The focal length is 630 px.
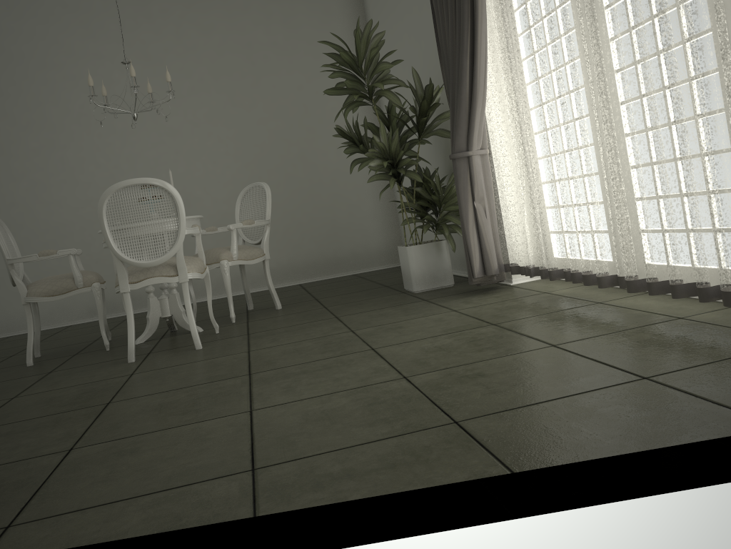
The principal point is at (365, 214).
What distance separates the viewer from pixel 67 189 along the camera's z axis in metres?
6.67

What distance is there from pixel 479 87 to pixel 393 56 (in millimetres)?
2696

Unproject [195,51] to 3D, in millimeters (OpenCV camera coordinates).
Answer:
(-1881, -1806, 6962)

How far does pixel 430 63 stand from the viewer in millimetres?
5359

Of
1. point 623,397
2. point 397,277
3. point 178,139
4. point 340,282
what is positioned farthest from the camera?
point 178,139

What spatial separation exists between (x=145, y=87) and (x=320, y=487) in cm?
614

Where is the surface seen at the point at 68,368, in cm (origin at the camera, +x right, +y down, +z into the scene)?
(-183, 94, 387)

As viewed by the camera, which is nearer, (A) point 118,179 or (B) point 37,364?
(B) point 37,364

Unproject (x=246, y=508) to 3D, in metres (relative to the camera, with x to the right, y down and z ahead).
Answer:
(-0.28, 0.68, 1.47)

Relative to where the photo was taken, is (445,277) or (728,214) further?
(445,277)

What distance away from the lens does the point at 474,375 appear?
2.27m

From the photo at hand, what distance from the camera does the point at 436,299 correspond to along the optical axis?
4.23 meters

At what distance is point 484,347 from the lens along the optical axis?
2.67 meters

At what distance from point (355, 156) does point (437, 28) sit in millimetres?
3052

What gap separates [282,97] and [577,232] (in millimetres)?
4612

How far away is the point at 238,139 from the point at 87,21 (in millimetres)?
2012

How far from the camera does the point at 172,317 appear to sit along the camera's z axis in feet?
15.3

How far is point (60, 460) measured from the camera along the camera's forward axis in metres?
2.07

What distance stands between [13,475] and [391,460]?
4.12 feet

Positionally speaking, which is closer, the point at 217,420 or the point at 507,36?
the point at 217,420

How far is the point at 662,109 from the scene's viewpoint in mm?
2540

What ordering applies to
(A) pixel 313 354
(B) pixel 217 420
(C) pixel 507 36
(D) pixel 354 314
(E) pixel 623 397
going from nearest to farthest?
(E) pixel 623 397, (B) pixel 217 420, (A) pixel 313 354, (C) pixel 507 36, (D) pixel 354 314

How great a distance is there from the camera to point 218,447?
6.37 ft
